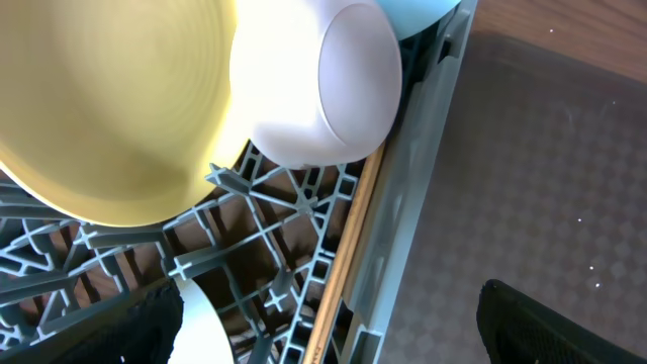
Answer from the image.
At which pixel can you see the white vessel, and how far away, in millimetres? Write "N/A" for anything that's not in the picture. (314, 81), 163 millimeters
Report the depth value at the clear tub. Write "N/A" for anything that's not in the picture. N/A
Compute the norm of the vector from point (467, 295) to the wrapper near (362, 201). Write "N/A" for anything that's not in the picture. N/A
When you look at this photo, can you tell me which of the two, point (79, 94) or point (497, 164), is positioned farther away from the camera that took it? Point (497, 164).
